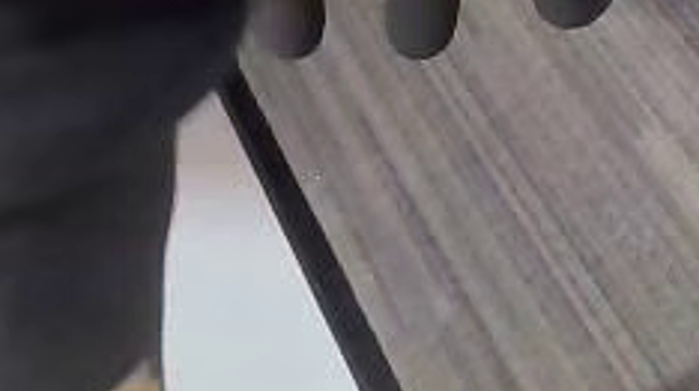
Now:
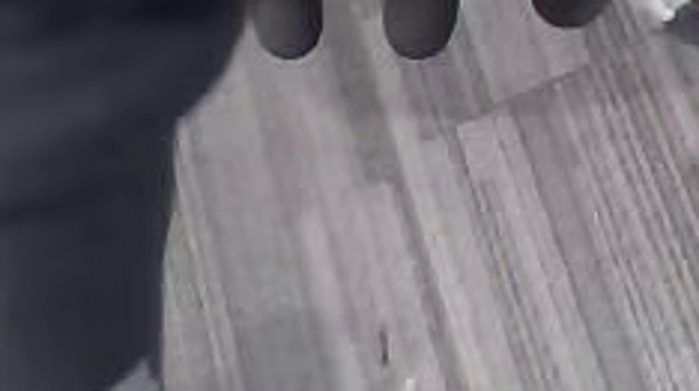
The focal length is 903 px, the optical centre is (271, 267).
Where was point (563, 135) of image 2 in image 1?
out of view
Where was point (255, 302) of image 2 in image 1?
[611, 240]
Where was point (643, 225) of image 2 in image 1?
out of view
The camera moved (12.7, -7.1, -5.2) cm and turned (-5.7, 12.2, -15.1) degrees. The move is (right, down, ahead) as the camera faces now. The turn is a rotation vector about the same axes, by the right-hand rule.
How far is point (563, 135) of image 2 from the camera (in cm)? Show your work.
In image 1: out of view, so can't triangulate
Depth by eye ≈ 65.7 cm
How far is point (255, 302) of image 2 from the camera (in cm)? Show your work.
In image 1: (611, 240)
Lens distortion: small
With the camera's turn undone = (611, 240) rotated by (5.7, -12.2, 15.1) degrees = (415, 215)
Shift in x = 415 − 255 = 160 px
Pixels from centre = 415 − 271 = 144 px
Depth = (focal length × move right − pixels from centre × move ahead) ÷ shift = (903 × 12.7 − 144 × (-5.2)) ÷ 160 = (11468.1 − (-748.8)) ÷ 160 = 12216.9 ÷ 160 = 76.4 cm
